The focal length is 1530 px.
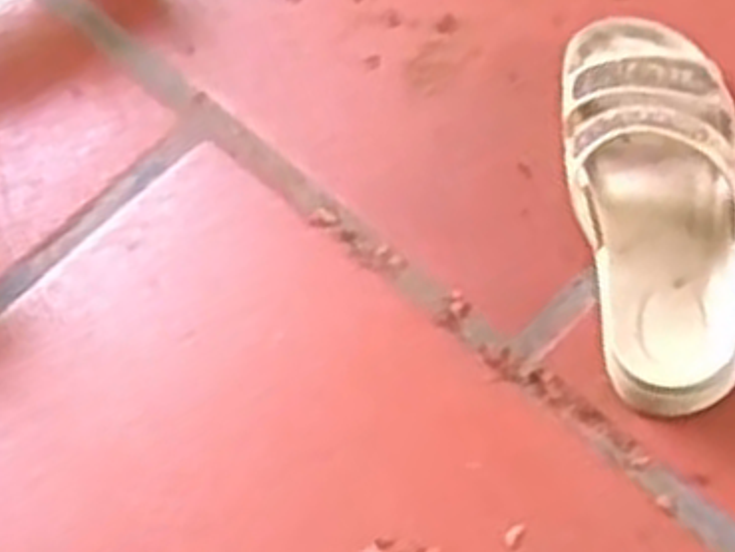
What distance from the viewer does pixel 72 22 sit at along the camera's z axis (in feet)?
3.155

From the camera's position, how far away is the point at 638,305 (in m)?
0.745

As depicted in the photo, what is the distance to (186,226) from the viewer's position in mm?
870

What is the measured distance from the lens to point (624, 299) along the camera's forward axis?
0.750 meters

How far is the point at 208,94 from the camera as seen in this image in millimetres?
914

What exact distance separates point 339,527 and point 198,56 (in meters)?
0.317

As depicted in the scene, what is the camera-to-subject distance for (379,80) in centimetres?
89.1

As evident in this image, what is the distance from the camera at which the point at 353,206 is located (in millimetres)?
859

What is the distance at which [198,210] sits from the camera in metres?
0.874

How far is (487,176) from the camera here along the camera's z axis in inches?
33.24

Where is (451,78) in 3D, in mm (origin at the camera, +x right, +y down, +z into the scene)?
(49, -112, 880)

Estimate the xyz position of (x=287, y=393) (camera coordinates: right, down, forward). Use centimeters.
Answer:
(-4.0, 6.0, 79.2)

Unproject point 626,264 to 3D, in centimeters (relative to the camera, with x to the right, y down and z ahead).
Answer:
(13.0, -0.6, 75.8)

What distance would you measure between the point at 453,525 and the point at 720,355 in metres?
0.153
